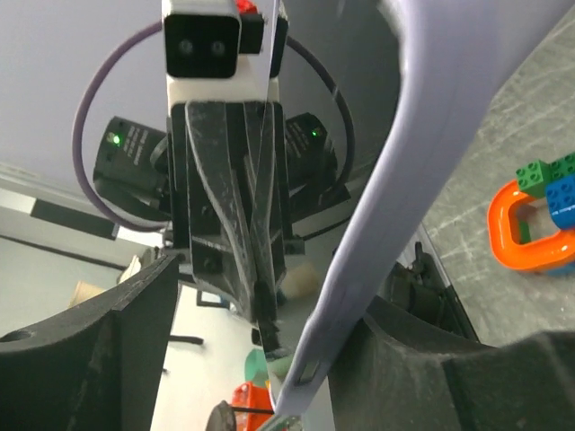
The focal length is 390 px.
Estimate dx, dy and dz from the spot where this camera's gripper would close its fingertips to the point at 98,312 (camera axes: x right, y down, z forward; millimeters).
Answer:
(-27, 4, -63)

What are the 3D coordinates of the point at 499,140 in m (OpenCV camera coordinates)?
(0.339, -0.121, 0.647)

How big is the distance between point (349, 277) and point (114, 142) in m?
0.252

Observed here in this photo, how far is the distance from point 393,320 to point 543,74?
68.0 centimetres

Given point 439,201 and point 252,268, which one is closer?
point 252,268

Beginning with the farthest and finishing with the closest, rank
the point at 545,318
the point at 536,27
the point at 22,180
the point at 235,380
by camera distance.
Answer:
the point at 235,380
the point at 22,180
the point at 536,27
the point at 545,318

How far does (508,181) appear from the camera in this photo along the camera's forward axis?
607 mm

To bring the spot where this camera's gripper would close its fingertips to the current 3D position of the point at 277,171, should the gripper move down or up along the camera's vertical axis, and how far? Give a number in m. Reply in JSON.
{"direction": "up", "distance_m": 0.042}

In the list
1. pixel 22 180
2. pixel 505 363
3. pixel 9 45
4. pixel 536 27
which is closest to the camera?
pixel 505 363

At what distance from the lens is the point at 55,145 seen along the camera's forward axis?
28.41 inches

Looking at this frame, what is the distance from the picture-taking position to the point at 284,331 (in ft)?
0.517

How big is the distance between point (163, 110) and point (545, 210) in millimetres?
621

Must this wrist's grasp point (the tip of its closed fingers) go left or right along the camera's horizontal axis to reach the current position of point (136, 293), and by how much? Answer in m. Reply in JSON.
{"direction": "left", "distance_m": 0.023}

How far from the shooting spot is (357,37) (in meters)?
0.642

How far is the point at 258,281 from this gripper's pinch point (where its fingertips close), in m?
0.017

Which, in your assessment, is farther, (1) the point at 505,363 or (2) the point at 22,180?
(2) the point at 22,180

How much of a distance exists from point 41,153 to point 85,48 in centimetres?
24.1

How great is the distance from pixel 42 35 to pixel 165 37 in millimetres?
553

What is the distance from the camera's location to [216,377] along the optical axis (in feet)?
8.856

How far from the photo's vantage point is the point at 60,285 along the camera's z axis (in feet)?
9.959

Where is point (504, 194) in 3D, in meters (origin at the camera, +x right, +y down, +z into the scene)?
(0.299, -0.029, 0.558)

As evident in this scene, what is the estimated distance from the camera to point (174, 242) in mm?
232

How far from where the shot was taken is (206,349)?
2.772m

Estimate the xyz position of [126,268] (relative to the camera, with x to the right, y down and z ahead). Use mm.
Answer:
(-1460, 483, 3423)

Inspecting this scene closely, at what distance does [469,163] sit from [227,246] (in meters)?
0.606

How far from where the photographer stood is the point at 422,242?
728mm

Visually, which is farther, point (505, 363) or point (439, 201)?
point (439, 201)
